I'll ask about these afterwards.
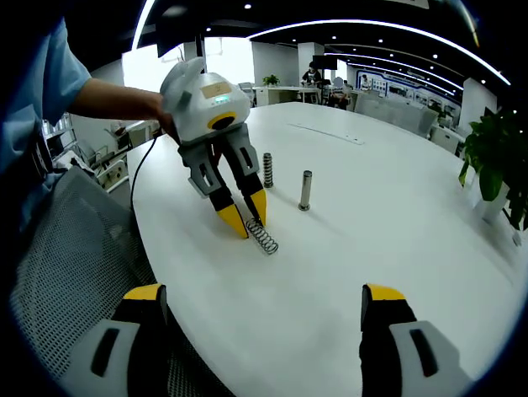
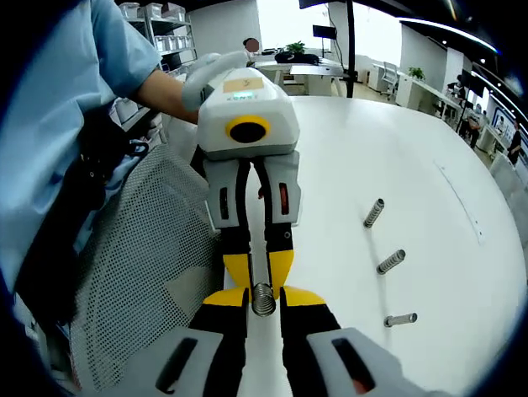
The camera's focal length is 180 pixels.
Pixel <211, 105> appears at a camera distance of 9.0 centimeters.
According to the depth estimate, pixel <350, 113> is 52.1 centimeters from the camera.
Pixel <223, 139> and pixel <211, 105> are 2.8 centimeters apart.
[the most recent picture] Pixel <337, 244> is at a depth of 23.6 centimeters.
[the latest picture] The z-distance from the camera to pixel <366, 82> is 325.7 centimeters.
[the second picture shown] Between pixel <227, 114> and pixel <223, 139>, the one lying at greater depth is pixel <223, 139>.
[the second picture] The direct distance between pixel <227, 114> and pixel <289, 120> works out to 3.9 centimeters.
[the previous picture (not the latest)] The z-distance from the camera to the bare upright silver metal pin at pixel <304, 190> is 23.3 centimeters.
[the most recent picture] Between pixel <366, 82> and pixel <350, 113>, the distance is 446.6 centimeters.
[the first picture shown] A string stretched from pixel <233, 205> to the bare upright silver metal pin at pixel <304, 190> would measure 9.7 centimeters.
